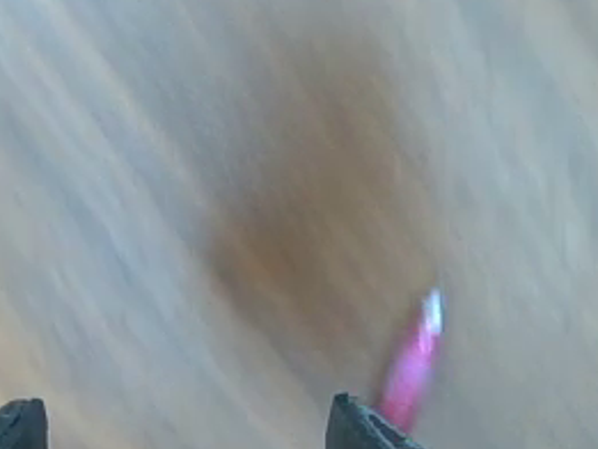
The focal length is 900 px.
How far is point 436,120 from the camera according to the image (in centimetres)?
21.3

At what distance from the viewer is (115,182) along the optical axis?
0.219 metres

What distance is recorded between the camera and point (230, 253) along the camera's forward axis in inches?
8.69

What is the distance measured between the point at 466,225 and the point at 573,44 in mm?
45

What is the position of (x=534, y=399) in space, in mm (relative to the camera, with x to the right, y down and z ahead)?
(57, 43, 223)

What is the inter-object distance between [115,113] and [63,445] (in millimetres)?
89

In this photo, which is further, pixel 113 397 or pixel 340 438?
pixel 113 397

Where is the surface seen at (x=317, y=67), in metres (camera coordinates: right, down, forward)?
(0.004, -0.036, 0.213)

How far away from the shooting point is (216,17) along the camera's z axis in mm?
212

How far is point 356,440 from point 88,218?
0.389 feet

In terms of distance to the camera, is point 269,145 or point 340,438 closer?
point 340,438

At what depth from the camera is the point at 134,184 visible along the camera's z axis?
219mm

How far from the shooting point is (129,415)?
229 mm

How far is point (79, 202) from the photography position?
22.1 cm

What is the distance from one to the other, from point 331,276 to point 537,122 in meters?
0.058

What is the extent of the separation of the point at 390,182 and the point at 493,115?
27 mm

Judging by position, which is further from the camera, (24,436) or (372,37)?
(372,37)

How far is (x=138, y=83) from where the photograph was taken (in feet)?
0.706

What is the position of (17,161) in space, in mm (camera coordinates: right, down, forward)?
(-70, -16, 220)

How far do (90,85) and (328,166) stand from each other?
6.0 centimetres

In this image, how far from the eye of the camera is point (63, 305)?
22.5 cm
